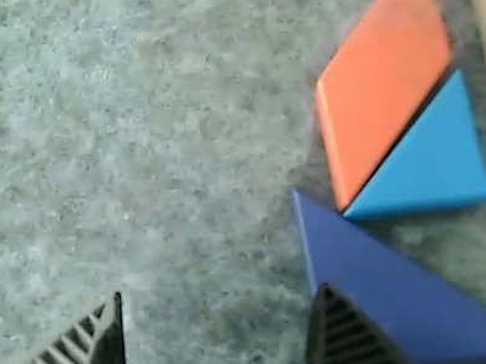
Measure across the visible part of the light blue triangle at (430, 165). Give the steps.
Real size ≈ 2.4 cm
Edge pixels: (398, 141), (479, 202)
Size in the image = sqrt((479 - 398)^2 + (202 - 141)^2) = 101 px
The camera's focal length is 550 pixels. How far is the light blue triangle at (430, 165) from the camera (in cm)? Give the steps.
Depth = focal length * real size / size in the image = 550 * 2.4 / 101 = 13.1 cm
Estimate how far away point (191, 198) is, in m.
0.158
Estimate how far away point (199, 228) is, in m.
0.156
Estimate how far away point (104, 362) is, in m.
0.108
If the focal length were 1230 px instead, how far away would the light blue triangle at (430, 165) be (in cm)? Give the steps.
Depth = focal length * real size / size in the image = 1230 * 2.4 / 101 = 29.2 cm
